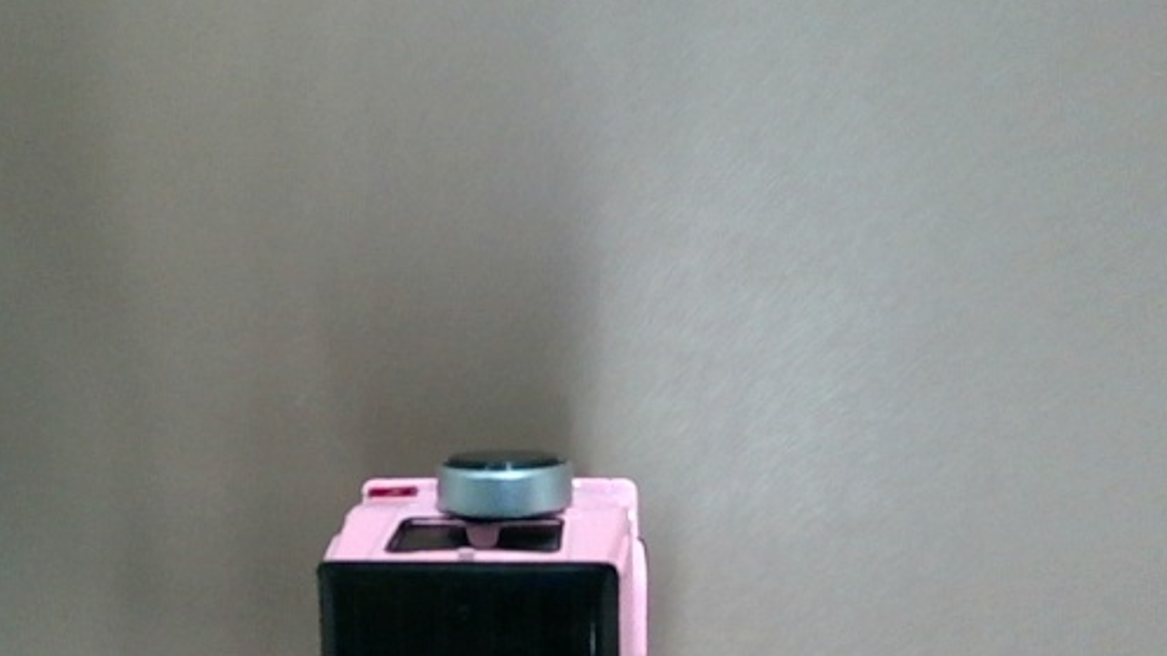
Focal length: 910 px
Operator: Before I go further, how long is the round silver-rimmed disc, in m? Round it.
Robot: Physically, the round silver-rimmed disc is about 0.02m in length.
